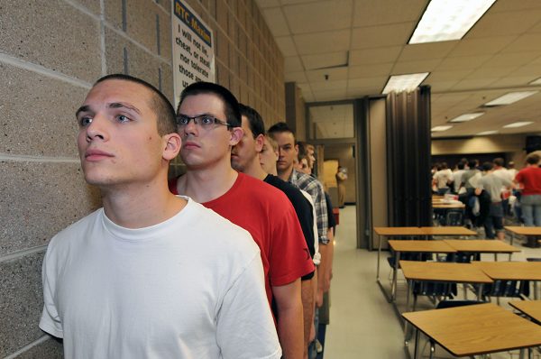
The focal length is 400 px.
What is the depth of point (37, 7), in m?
0.880
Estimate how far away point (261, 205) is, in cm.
113.1
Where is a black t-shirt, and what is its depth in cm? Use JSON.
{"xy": [298, 209], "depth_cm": 137.8}
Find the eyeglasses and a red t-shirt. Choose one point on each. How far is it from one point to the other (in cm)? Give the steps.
Eyeglasses: pixel (200, 121), depth ≈ 114.0 cm
Red t-shirt: pixel (265, 227), depth ≈ 111.8 cm
Gap in the image plane ≈ 35.6 cm
Depth gap = 114.0 - 111.8 = 2.2 cm
Straight-line distance = sqrt(gap in the image plane^2 + depth gap^2) = sqrt(35.6^2 + 2.2^2) = 35.7 cm
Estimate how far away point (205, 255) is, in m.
0.838
